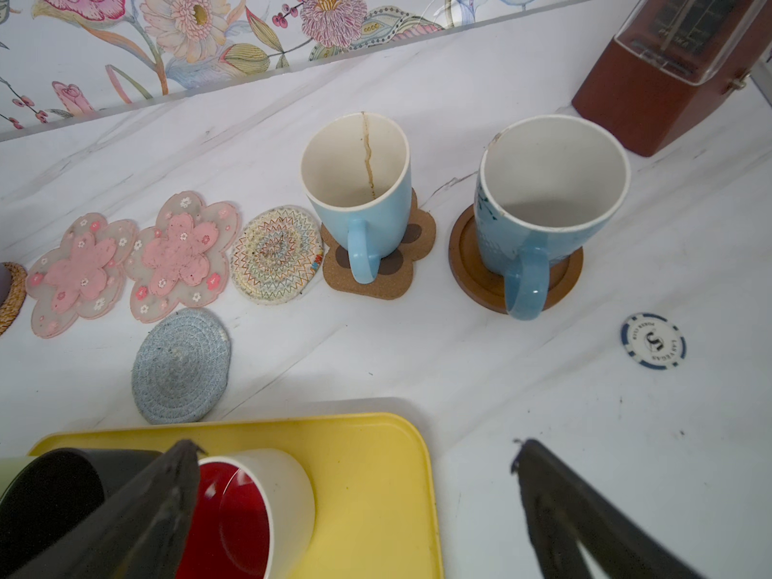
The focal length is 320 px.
Operator: Determine the axial distance between the fingertips and the light blue cup at (554, 173).
Robot: around 17.9 cm
Operator: Determine the axial distance between the fingertips and the poker chip at (650, 336).
Robot: around 13.8 cm
Operator: Find the gripper-frame vertical offset from the pointing axis to the light blue cup at (554, 173).
Robot: up: 4.2 cm
Operator: Which way, and how far, should the hand shift sideways to be centered on the light blue cup at (554, 173)?
Robot: right: 15.0 cm
Operator: how much to nudge the hand left or right for the poker chip at (650, 336)
Robot: right: 23.2 cm
